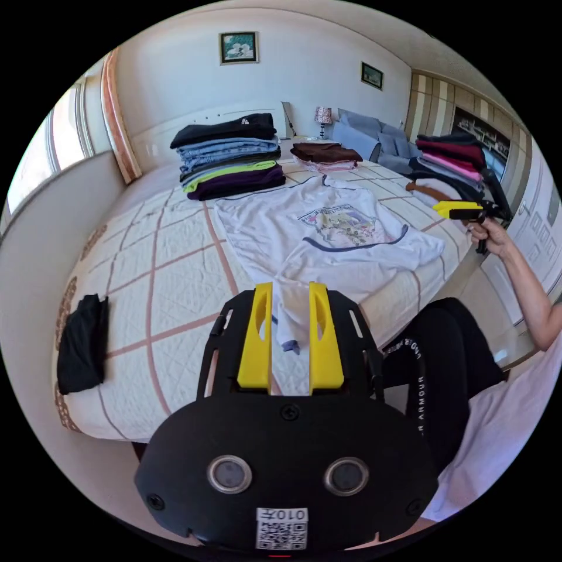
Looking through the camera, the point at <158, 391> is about 0.199 m away.
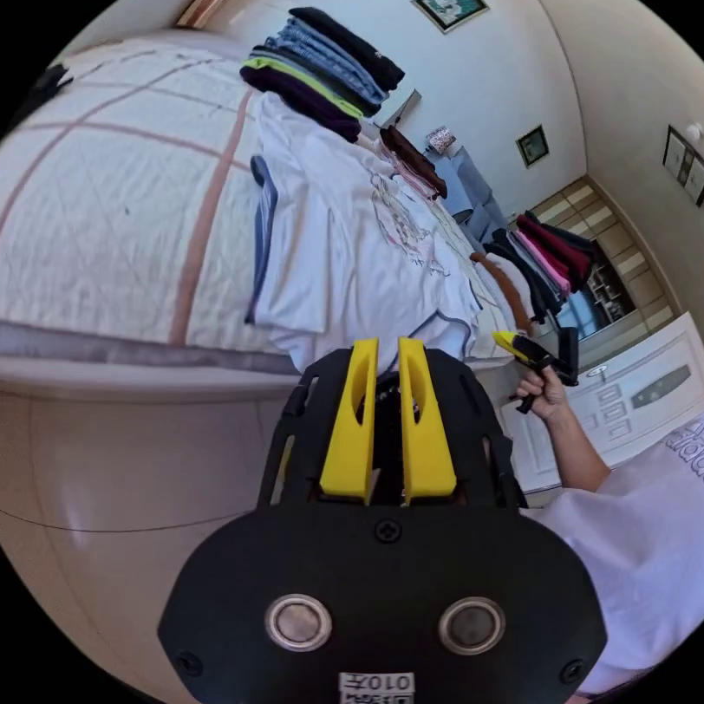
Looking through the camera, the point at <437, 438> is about 0.073 m away.
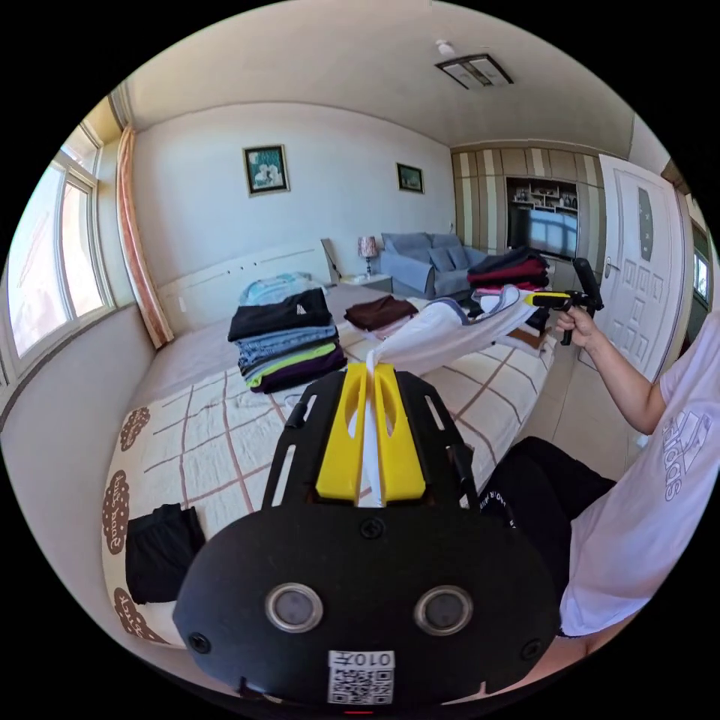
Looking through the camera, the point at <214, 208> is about 1.476 m away.
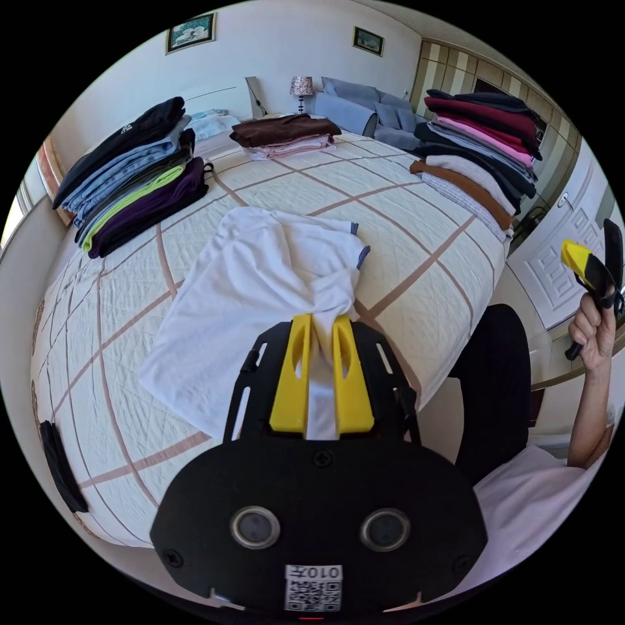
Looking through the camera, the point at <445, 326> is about 0.234 m away.
